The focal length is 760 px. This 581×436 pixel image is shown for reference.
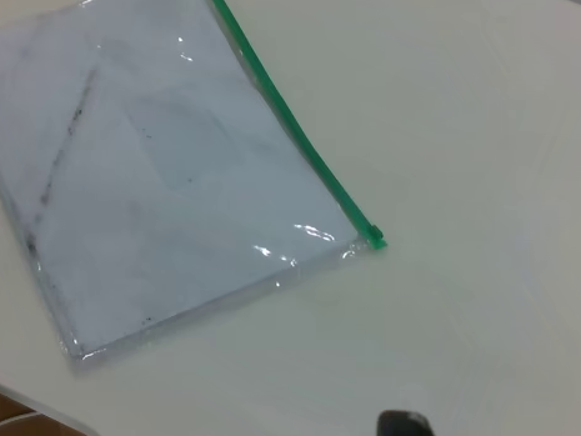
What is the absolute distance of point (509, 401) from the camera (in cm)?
50.6

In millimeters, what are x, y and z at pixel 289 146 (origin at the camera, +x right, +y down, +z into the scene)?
(-1, -57, 607)

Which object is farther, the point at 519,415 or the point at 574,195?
the point at 574,195

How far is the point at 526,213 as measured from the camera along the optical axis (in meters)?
0.60

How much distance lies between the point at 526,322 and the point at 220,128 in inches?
10.82

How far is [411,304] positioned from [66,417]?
9.64 inches

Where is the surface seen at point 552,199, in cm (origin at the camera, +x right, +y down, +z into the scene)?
(20.7, -1.4, 61.1)

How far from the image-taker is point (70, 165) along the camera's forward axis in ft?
1.88

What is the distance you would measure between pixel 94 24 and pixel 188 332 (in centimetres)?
30.3

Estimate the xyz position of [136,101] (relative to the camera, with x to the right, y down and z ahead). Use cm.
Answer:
(-12.3, -9.3, 61.4)

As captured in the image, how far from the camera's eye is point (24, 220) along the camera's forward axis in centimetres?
54.0

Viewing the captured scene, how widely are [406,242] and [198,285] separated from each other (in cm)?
16.0

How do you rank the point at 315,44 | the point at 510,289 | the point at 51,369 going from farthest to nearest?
the point at 315,44
the point at 510,289
the point at 51,369

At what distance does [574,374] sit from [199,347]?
256 mm

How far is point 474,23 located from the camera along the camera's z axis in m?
0.72

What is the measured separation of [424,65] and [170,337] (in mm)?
341

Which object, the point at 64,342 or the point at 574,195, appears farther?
the point at 574,195

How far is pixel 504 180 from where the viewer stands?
2.020 feet

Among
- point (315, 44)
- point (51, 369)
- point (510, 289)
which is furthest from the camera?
point (315, 44)

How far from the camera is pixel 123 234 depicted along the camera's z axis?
54.2cm

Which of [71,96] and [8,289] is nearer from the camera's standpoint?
[8,289]

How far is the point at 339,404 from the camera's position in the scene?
489 millimetres

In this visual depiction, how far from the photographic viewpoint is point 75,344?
49.0 cm
